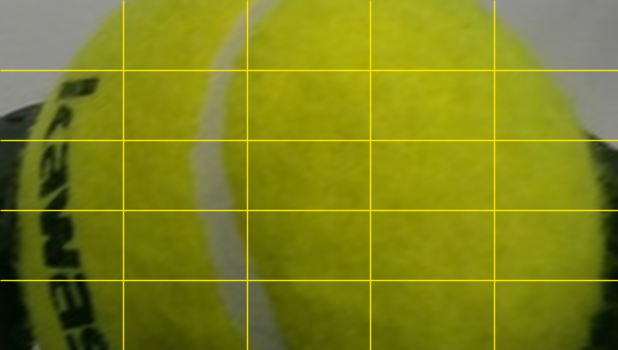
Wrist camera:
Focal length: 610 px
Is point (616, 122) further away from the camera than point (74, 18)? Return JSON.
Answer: {"value": true}
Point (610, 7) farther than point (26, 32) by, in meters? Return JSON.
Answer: {"value_m": 0.113}
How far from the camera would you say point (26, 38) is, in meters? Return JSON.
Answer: {"value_m": 0.202}
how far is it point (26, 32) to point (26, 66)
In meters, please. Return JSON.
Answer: {"value_m": 0.013}
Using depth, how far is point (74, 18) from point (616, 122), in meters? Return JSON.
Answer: {"value_m": 0.235}
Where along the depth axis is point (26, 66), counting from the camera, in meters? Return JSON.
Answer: {"value_m": 0.199}
